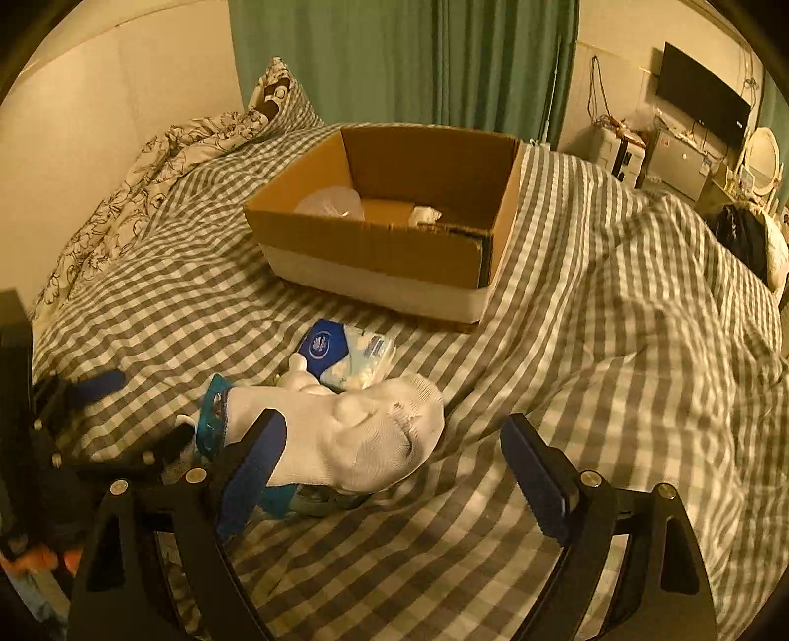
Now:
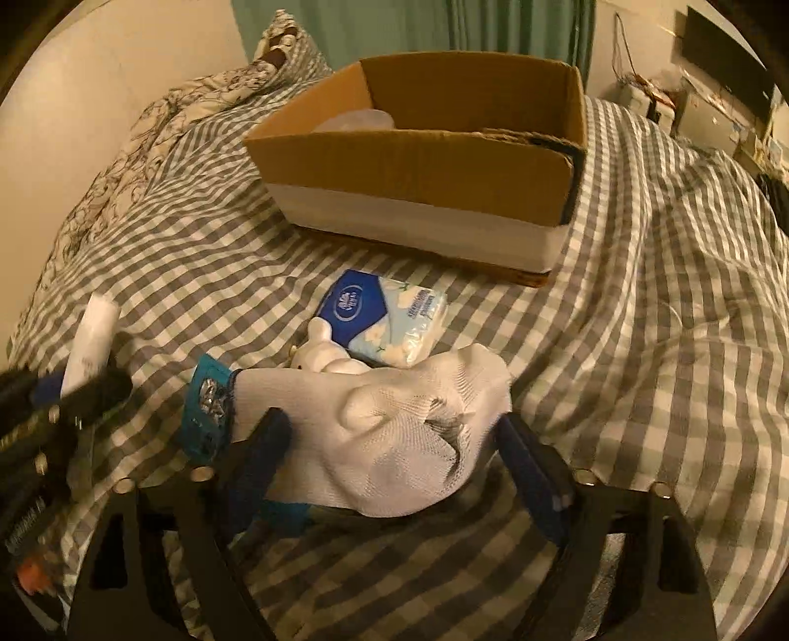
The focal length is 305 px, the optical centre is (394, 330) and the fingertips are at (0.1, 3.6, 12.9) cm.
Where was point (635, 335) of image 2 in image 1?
[551, 369]
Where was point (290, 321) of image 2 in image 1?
[274, 356]
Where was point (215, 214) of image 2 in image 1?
[214, 262]
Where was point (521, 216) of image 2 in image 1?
[449, 283]
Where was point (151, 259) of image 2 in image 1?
[162, 297]
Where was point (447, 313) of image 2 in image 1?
[395, 354]
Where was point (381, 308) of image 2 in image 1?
[344, 349]
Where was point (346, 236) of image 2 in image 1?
[321, 290]
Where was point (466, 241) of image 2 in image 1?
[411, 299]
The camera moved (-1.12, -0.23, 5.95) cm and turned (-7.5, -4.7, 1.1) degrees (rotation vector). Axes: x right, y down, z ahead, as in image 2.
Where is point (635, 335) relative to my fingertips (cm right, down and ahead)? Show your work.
Match in image 1: (551, 369)
Lens distortion: too large to triangulate
Estimated depth ≈ 14.9 cm
Right of the camera ≈ 15.4 cm
Down from the camera ≈ 0.3 cm
Offset = (right, down, depth) - fingertips = (15.4, 0.3, 14.9) - (0.1, 3.6, 12.9) = (15.3, -3.3, 2.0) cm
Between the fingers? no
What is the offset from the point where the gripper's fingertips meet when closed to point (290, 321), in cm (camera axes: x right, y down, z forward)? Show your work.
Match in image 1: (274, 356)
Lens distortion: too large to triangulate
Estimated depth ≈ 20.9 cm
Right of the camera ≈ -7.4 cm
Down from the camera ≈ -0.7 cm
Offset = (right, down, depth) - fingertips = (-7.4, -0.7, 20.9) - (0.1, 3.6, 12.9) = (-7.5, -4.3, 8.0) cm
Between the fingers? no
